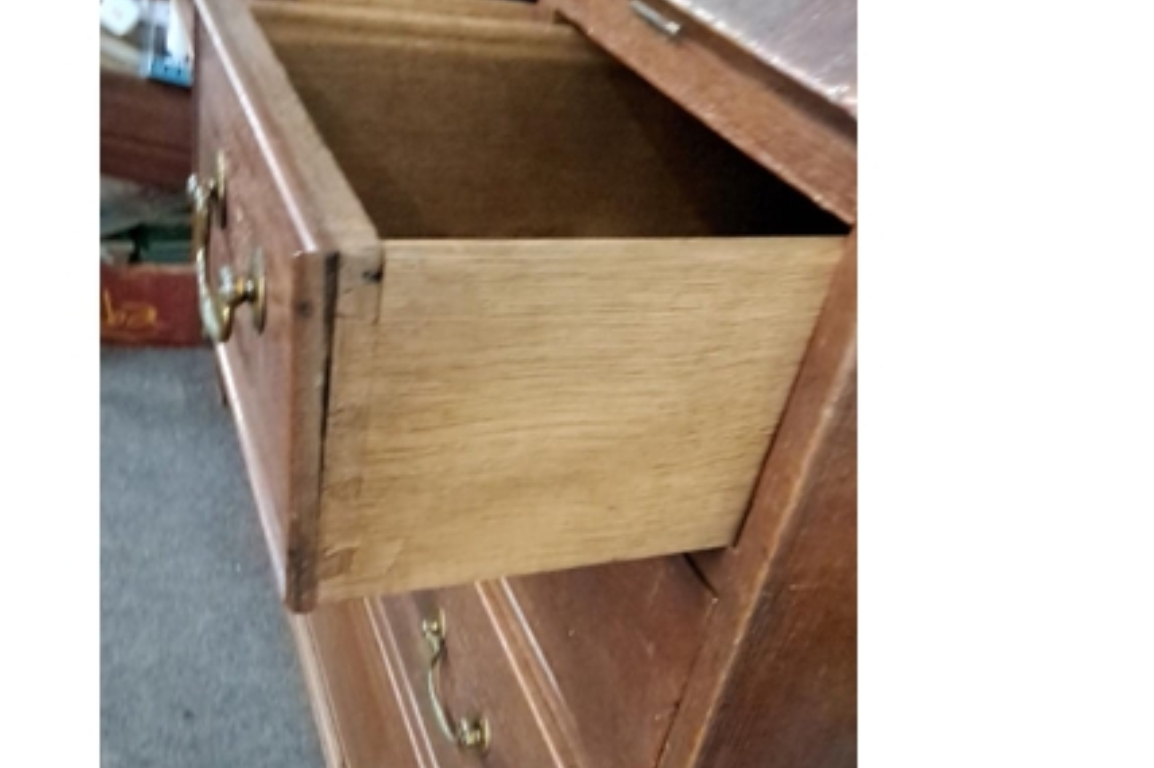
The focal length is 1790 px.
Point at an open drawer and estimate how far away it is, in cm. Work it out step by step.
Location: (483, 295)
Edge pixels: (198, 111), (753, 472)
Size in pixels = √((753 − 198)² + (472 − 111)²) = 662 px
Physical size ≈ 32.0 cm
Depth = focal length × physical size / size in pixels = 1790 × 32.0 / 662 = 86.5 cm
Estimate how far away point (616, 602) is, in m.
1.036
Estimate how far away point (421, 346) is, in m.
0.804
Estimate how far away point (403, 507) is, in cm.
85.0
